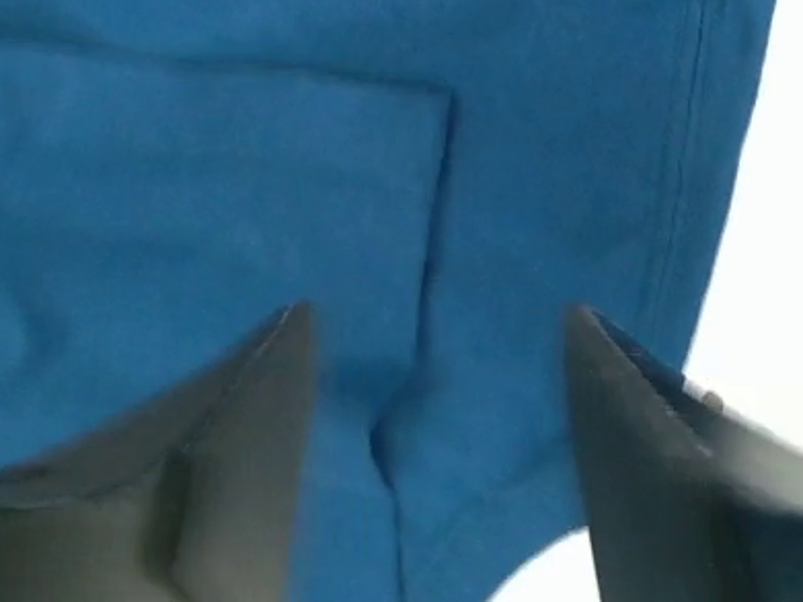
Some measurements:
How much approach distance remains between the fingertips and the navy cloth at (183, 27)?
Something like 3.1 in.
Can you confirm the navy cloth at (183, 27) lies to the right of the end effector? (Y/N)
N
